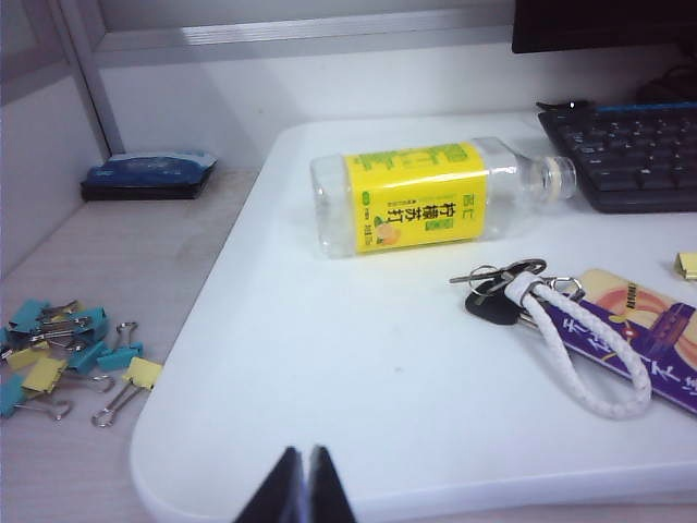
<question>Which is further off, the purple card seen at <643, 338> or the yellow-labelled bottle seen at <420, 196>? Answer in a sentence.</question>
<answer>Checking the purple card seen at <643, 338> against the yellow-labelled bottle seen at <420, 196>, the farther from the camera turns out to be the yellow-labelled bottle.</answer>
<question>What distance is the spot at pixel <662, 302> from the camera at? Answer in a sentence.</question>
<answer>The spot at pixel <662, 302> appears at a camera distance of 25.9 cm.</answer>
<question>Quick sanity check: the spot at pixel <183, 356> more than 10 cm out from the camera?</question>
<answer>yes</answer>
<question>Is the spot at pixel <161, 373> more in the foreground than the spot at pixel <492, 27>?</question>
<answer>yes</answer>
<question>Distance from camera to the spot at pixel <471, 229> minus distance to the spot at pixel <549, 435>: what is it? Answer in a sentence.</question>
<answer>The extra depth of the spot at pixel <471, 229> over the spot at pixel <549, 435> is 11.5 cm.</answer>
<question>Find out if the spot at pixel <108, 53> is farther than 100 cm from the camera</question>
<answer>no</answer>
